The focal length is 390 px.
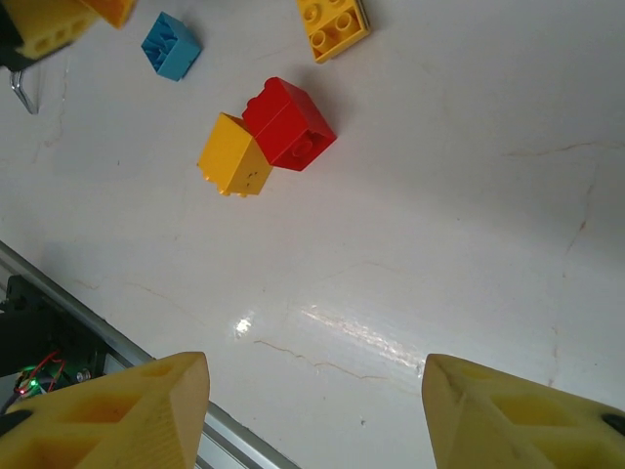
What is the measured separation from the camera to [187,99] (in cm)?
29.4

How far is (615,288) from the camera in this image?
15.8 cm

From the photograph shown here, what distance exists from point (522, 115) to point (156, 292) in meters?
0.29

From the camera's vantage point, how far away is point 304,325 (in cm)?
24.2

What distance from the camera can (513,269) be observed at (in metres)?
0.18

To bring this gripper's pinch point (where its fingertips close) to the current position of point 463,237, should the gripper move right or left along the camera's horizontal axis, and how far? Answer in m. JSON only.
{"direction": "right", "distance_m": 0.074}

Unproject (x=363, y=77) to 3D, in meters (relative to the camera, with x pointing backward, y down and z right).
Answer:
(-0.216, -0.089, 0.030)

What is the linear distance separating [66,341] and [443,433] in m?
0.41

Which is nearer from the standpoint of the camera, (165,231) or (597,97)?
(597,97)

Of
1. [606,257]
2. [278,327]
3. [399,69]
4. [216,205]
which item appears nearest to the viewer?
[606,257]

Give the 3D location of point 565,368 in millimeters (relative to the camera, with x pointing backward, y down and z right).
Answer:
(-168, 59, 113)

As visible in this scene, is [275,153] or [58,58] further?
[58,58]

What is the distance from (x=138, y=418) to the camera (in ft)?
0.20

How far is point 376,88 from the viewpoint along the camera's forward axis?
212 millimetres

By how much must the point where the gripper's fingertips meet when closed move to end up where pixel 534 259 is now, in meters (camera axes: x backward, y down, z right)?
(-0.080, -0.022, 0.101)

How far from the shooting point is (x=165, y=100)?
308 millimetres

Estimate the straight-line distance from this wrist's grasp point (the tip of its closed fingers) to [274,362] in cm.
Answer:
17.1

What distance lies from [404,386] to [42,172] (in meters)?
0.44

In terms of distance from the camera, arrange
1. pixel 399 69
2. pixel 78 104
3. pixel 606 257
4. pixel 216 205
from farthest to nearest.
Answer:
pixel 78 104 > pixel 216 205 > pixel 399 69 > pixel 606 257

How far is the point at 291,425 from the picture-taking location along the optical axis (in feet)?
0.82

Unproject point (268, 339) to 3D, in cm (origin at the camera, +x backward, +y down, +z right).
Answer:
(-25.8, 7.1, -2.9)

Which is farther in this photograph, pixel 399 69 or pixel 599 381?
pixel 399 69

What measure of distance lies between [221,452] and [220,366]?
0.07 m

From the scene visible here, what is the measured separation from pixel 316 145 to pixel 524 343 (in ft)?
0.48

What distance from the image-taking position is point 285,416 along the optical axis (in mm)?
252

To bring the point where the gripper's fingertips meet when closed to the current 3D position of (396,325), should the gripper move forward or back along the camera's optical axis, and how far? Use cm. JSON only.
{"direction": "forward", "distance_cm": 11.5}

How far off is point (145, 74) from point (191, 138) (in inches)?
3.26
